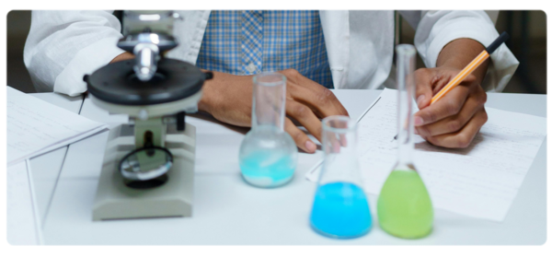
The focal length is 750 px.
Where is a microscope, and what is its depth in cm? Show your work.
Position in the image: (150, 125)
Opposite edges: (144, 217), (152, 7)
Size in the image = sqrt((152 - 144)^2 + (217 - 7)^2) = 210 px
Physical size: about 22.9 cm
Depth = focal length * physical size / size in the image = 750 * 22.9 / 210 = 81.8 cm
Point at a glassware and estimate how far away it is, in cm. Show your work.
Position in the image: (405, 177)
Opposite edges: (405, 44), (405, 238)
Size in the image = 238 - 44 = 194 px
Physical size: about 19.7 cm
Depth = focal length * physical size / size in the image = 750 * 19.7 / 194 = 76.2 cm
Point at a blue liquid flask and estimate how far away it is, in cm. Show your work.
Position in the image: (340, 184)
Opposite edges: (338, 116), (341, 238)
Size in the image = sqrt((341 - 338)^2 + (238 - 116)^2) = 122 px
Physical size: about 12.5 cm
Depth = focal length * physical size / size in the image = 750 * 12.5 / 122 = 76.8 cm
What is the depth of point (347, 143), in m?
0.755
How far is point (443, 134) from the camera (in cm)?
97.6
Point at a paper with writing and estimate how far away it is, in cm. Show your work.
Position in the image: (454, 169)
Opposite edges: (311, 170), (530, 165)
Size in the image = sqrt((530 - 311)^2 + (170 - 165)^2) = 219 px
Physical size: about 27.8 cm
Depth = focal length * physical size / size in the image = 750 * 27.8 / 219 = 95.2 cm
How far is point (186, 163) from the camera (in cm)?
87.7
